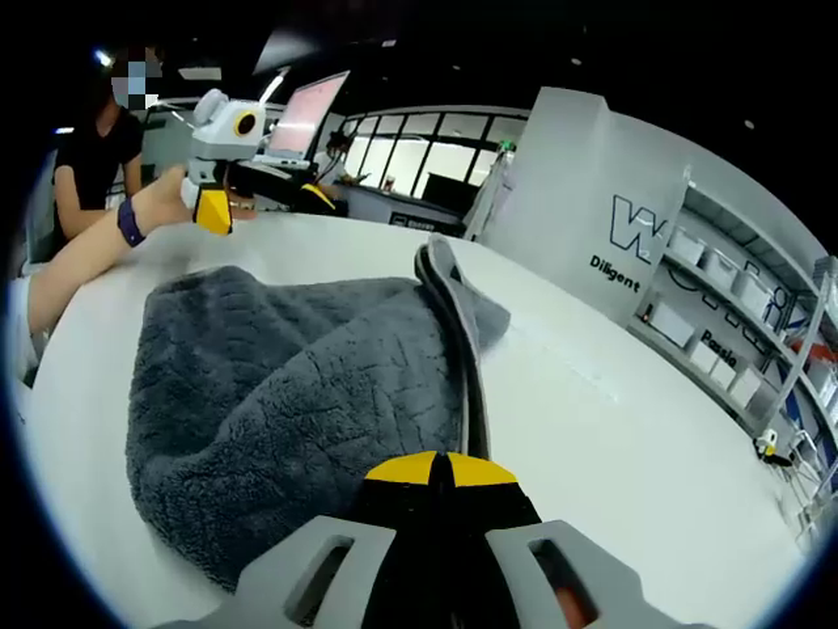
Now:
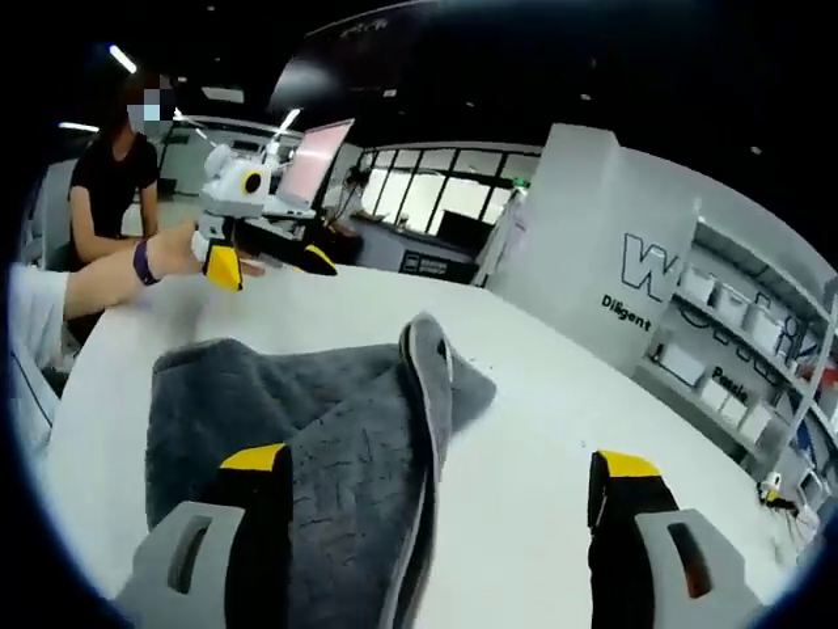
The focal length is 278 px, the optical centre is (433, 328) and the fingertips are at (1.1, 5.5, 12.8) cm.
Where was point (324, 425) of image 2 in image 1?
[349, 329]
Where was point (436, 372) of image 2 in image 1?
[457, 288]
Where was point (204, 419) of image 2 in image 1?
[205, 344]
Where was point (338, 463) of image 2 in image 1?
[371, 365]
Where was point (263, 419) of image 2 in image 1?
[275, 336]
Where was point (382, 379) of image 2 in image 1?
[401, 296]
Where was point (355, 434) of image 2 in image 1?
[386, 337]
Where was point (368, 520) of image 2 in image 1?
[410, 436]
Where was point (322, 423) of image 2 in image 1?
[348, 328]
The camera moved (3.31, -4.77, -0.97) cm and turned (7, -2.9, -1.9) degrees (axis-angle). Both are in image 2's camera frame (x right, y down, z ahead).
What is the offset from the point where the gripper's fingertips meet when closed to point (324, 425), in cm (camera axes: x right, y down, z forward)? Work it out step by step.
In image 1: (349, 329)
Lens distortion: too large to triangulate
Depth by eye ≈ 17.3 cm
Right of the camera ≈ -7.6 cm
Down from the camera ≈ 6.7 cm
Offset = (right, down, depth) - fingertips = (-7.6, 6.7, 17.3) - (1.1, 5.5, 12.8) = (-8.7, 1.2, 4.5) cm
Between the fingers? no
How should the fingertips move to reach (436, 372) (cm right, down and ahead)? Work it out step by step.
In image 1: (457, 288)
Lens distortion: small
Corrected for the turn = (457, 288) rotated by (-7, 2.9, 1.9) degrees = (472, 323)
Shift in y = 323 - 372 = -49 px
Pixels from centre = 323 - 328 = -5 px
Depth = (focal length × move down - pixels from centre × move ahead) / shift = (278 × (-4.77) - (-5) × (-0.97)) / (-49) = (-1326.06 - 4.85) / (-49) = -1330.91 / (-49) = 27.2 cm
Right of the camera = (x - centre x) × depth / focal length = (436 - 433) × 27.2 / 278 = 0.3 cm
Down from the camera = (y - centre y) × depth / focal length = (372 - 328) × 27.2 / 278 = 4.3 cm
Offset = (right, down, depth) - fingertips = (0.3, 4.3, 27.2) - (1.1, 5.5, 12.8) = (-0.8, -1.2, 14.4) cm
Between the fingers? no
